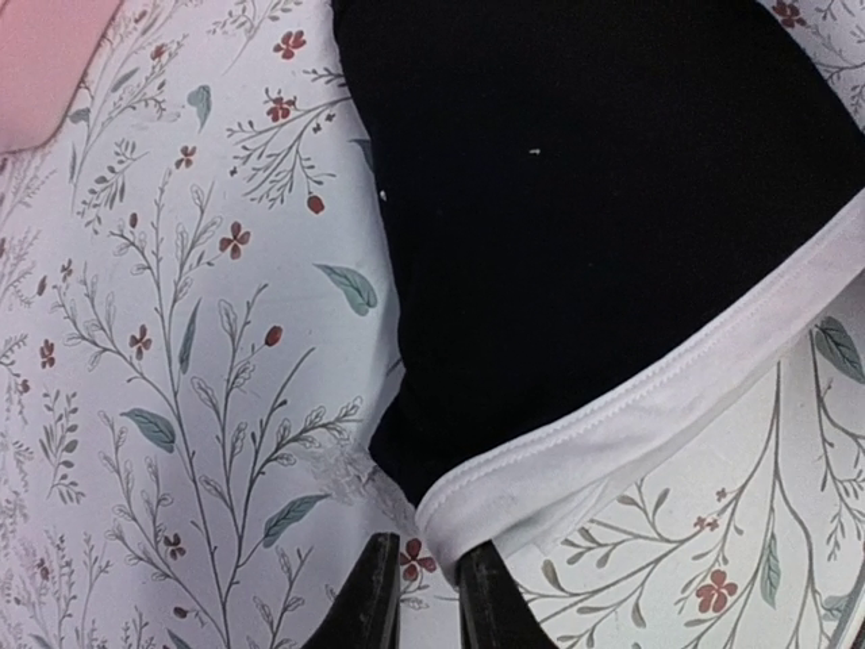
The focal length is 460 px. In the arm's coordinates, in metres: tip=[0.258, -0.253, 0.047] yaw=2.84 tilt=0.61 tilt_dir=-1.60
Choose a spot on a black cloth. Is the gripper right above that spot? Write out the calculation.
Black cloth: pixel (599, 169)
Where the gripper would land: (430, 551)
Offset right in the picture ≈ 0.047 m
Offset up in the picture ≈ 0.102 m
Picture right, in the arm's axes = (cos(yaw), sin(yaw)) = (cos(2.84), sin(2.84)) = (-0.955, 0.297)
Picture up, in the arm's axes = (-sin(yaw), cos(yaw)) = (-0.297, -0.955)
Move = offset right × picture right + offset up × picture up = 0.047 × (-0.955, 0.297) + 0.102 × (-0.297, -0.955) = (-0.075, -0.083) m
Goal = tip + move = (0.258, -0.253) + (-0.075, -0.083) = (0.183, -0.336) m
Distance to move = √((-0.075)² + (-0.083)²) = 0.112 m
Lined up (within 0.02 m)? 0.112 ≥ 0.02, so no
